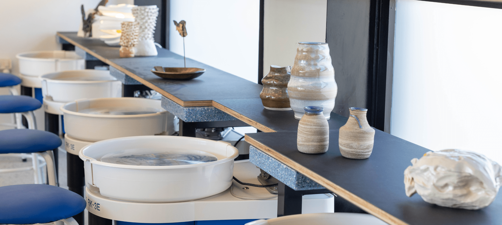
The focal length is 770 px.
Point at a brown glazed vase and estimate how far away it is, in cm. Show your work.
Position in the image: (356, 135)
Opposite edges: (355, 158), (358, 108)
Span in the image = sqrt((358 - 355)**2 + (158 - 108)**2) = 50 px
Physical span ~ 12.4 cm
Depth = focal length * physical span / span in the image = 770 * 12.4 / 50 = 191.0 cm
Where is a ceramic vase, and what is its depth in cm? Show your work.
Position in the image: (312, 79)
Opposite edges: (300, 117), (314, 42)
Span in the image = sqrt((314 - 300)**2 + (117 - 42)**2) = 76 px
Physical span ~ 21.9 cm
Depth = focal length * physical span / span in the image = 770 * 21.9 / 76 = 221.9 cm
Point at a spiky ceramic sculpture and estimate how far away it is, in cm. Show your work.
Position in the image: (146, 29)
Opposite edges: (145, 5), (146, 56)
Span in the image = sqrt((146 - 145)**2 + (56 - 5)**2) = 51 px
Physical span ~ 25.3 cm
Depth = focal length * physical span / span in the image = 770 * 25.3 / 51 = 382.0 cm
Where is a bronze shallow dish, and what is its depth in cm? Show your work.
Position in the image: (177, 73)
Opposite edges: (151, 72), (205, 71)
Span in the image = sqrt((205 - 151)**2 + (72 - 71)**2) = 54 px
Physical span ~ 21.4 cm
Depth = focal length * physical span / span in the image = 770 * 21.4 / 54 = 305.1 cm
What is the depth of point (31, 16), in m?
5.218
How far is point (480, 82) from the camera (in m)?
2.079
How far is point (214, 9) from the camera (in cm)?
374.2
